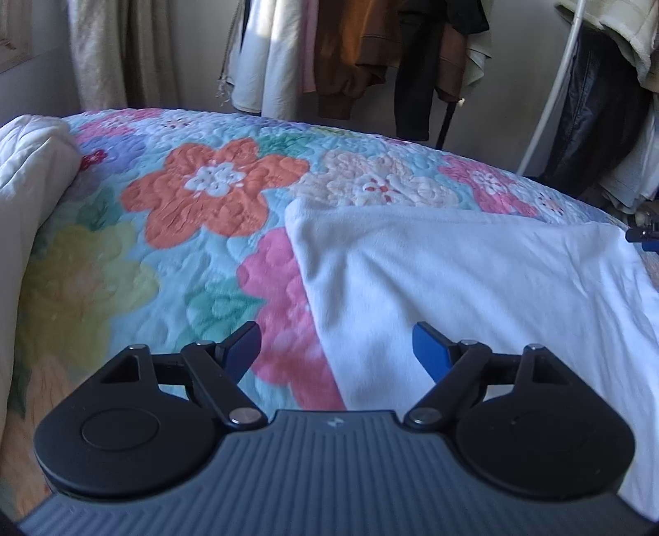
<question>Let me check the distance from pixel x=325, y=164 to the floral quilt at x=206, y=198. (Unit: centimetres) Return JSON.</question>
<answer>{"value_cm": 13.2}</answer>
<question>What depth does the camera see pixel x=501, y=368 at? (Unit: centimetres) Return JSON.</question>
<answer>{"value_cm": 8.6}</answer>
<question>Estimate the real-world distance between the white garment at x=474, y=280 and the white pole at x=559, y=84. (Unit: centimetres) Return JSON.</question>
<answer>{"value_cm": 74.0}</answer>
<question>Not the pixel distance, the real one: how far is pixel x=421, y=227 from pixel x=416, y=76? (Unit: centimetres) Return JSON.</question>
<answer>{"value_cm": 47.0}</answer>
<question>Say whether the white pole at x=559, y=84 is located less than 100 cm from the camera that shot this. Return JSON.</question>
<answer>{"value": true}</answer>
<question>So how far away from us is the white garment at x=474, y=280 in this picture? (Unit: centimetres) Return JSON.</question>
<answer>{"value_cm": 23.0}</answer>
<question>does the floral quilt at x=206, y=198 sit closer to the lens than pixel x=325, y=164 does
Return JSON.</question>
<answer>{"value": true}</answer>
